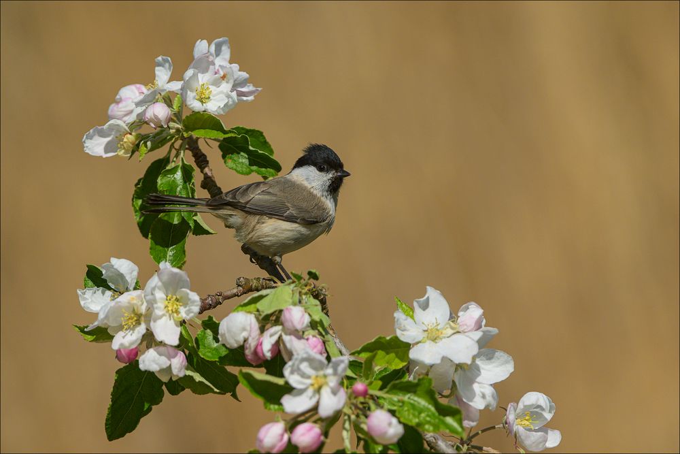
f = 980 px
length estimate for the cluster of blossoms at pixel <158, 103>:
9.2 centimetres
